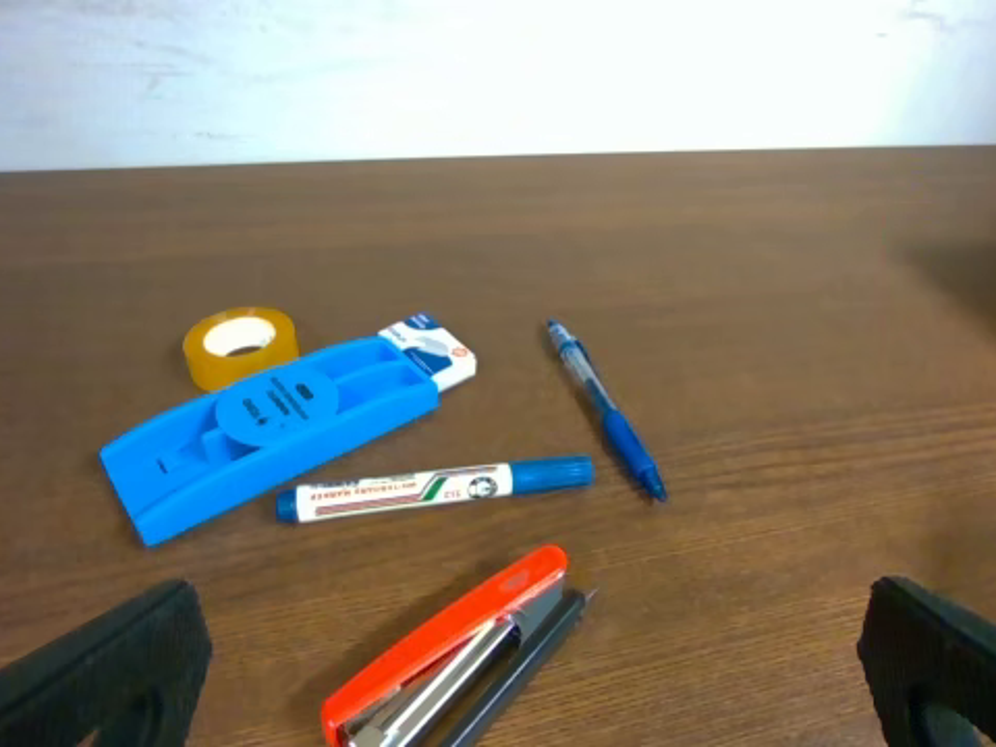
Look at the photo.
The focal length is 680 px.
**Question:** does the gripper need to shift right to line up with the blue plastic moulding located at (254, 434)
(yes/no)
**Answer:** no

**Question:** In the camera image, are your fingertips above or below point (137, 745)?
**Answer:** above

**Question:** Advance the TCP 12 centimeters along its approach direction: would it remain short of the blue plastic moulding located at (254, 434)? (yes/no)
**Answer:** yes

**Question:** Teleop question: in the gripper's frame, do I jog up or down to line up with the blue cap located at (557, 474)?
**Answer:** down

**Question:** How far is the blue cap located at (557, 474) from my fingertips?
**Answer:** 21.6 centimeters

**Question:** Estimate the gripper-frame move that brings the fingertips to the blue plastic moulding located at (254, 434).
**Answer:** 12.5 centimeters left, then 8.0 centimeters down, then 18.0 centimeters forward

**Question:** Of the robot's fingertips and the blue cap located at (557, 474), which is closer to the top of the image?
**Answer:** the blue cap located at (557, 474)

